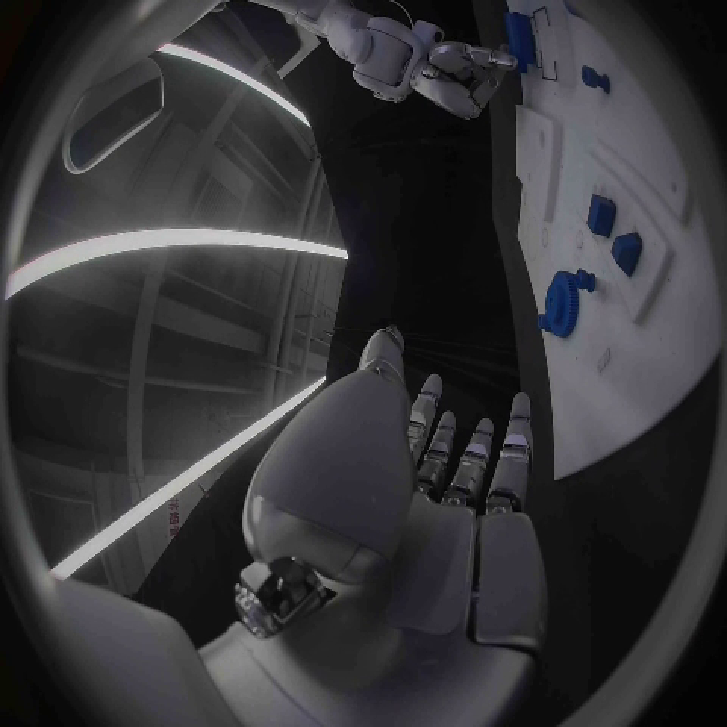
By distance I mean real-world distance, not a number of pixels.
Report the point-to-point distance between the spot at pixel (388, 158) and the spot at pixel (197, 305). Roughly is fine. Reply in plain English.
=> About 229 cm apart.
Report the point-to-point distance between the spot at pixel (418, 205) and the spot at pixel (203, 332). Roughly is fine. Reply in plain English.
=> About 242 cm apart.
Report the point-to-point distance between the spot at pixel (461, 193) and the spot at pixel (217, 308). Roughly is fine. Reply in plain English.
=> About 265 cm apart.
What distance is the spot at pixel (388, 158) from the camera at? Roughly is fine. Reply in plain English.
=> It's roughly 112 cm from the lens.
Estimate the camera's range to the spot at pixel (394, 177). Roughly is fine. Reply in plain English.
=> Looks like 119 cm.
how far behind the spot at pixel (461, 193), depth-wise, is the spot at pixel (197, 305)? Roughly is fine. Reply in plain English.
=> It's 78 cm deeper.
